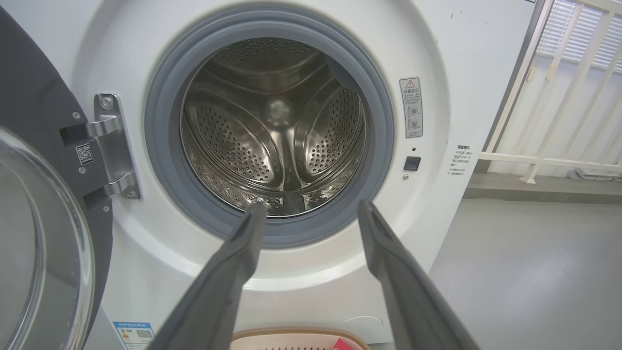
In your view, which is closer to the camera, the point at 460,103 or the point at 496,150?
the point at 460,103

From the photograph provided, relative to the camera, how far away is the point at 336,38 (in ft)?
0.99

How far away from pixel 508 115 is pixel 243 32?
65.22 inches

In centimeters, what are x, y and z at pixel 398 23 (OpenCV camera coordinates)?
(10.9, -21.0, 29.5)

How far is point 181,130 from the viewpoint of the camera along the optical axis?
1.236 ft

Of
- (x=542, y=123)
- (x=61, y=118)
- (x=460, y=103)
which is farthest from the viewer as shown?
(x=542, y=123)

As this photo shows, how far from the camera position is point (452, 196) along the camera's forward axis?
397 mm

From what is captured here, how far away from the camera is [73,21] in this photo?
26.0 cm

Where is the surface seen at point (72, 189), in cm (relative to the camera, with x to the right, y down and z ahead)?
(-28.0, 0.3, 26.0)

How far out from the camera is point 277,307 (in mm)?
521

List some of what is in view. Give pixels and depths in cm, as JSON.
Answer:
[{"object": "white washing machine", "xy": [466, 63], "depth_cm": 30.8}]

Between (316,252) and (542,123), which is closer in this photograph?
(316,252)

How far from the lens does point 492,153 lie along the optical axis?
4.781 ft

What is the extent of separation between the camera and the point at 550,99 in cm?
134.8

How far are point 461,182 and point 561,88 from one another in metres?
1.65

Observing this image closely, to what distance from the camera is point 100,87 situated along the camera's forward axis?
1.005 feet

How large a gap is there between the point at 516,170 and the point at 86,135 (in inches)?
83.00

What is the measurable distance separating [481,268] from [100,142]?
1.24 metres
